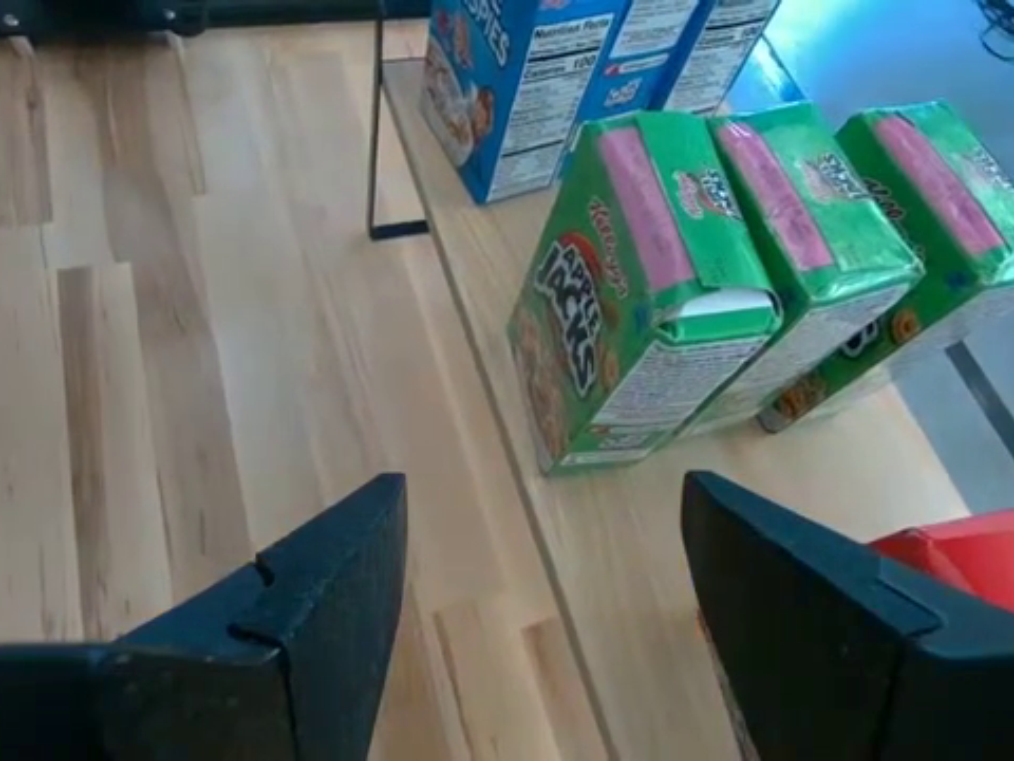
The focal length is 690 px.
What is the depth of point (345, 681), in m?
0.08
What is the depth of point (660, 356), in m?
0.18
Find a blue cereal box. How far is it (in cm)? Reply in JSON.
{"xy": [514, 51], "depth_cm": 26.2}
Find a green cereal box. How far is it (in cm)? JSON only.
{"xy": [647, 313], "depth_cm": 17.9}
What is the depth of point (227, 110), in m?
0.53
